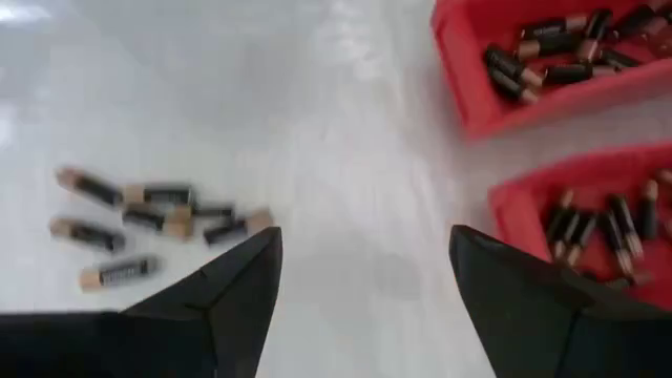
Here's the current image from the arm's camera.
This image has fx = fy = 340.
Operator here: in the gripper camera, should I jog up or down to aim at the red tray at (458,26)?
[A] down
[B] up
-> [B] up
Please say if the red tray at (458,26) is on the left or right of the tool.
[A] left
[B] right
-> [B] right
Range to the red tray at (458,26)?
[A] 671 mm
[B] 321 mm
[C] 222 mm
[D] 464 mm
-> [C] 222 mm
